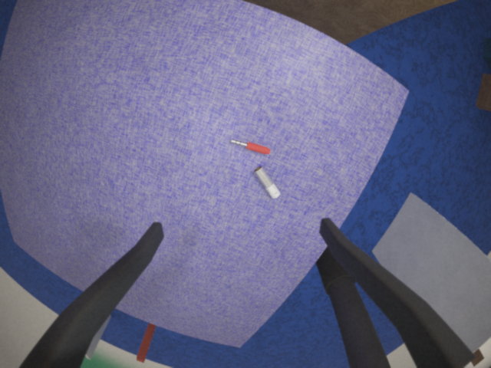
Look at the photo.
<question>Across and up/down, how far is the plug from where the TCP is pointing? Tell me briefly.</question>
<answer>Slide 23 millimetres to the right and 2 millimetres up.</answer>
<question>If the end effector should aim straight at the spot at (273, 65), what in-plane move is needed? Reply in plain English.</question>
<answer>58 millimetres to the right and 146 millimetres up to line up with the spot at (273, 65).</answer>
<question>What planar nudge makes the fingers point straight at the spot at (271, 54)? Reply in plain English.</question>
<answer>Needs 55 millimetres to the right and 167 millimetres up to point at the spot at (271, 54).</answer>
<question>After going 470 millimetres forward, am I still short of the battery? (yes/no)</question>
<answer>no</answer>
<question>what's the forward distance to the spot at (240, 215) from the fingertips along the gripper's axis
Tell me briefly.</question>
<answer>285 millimetres forward.</answer>
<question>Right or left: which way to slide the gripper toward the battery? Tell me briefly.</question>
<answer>For the battery, it's right.</answer>
